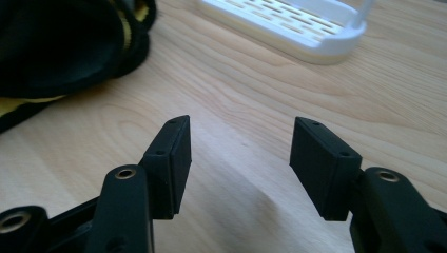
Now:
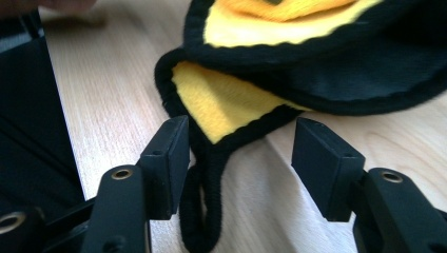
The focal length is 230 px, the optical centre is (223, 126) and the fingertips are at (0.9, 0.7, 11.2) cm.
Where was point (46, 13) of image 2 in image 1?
out of view
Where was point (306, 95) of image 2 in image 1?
[51, 88]
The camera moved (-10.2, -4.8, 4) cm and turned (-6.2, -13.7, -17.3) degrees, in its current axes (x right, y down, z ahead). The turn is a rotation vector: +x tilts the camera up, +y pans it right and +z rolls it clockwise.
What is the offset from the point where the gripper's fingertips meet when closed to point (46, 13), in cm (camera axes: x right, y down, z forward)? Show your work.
In image 1: out of view, so can't triangulate
Depth ≈ 17.4 cm
Right of the camera ≈ -13.5 cm
Down from the camera ≈ -8.7 cm
From the fingertips = (right, down, depth) - fingertips = (-13.5, -8.7, 17.4) - (0.9, 0.7, 11.2) = (-14.4, -9.4, 6.2) cm
Would the fingertips close on that exact spot? no
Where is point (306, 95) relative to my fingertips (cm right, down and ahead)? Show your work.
In image 1: (51, 88)
Lens distortion: small
With the camera's turn undone = (51, 88) rotated by (6.2, 13.7, 17.3) degrees = (140, 31)
Shift in x = 140 - 306 = -166 px
Pixels from centre = 140 - 223 = -83 px
Depth = (focal length * move right - pixels from centre * move ahead) / shift = (230 * (-10.2) - (-83) * 4) / (-166) = (-2346 - (-332)) / (-166) = -2014 / (-166) = 12.1 cm
Right of the camera = (x - centre x) * depth / focal length = (306 - 223) * 12.1 / 230 = 4.4 cm
Down from the camera = (y - centre y) * depth / focal length = (95 - 126) * 12.1 / 230 = -1.6 cm
From the fingertips = (right, down, depth) - fingertips = (4.4, -1.6, 12.1) - (0.9, 0.7, 11.2) = (3.5, -2.3, 0.9) cm
Would the fingertips close on that exact spot? no
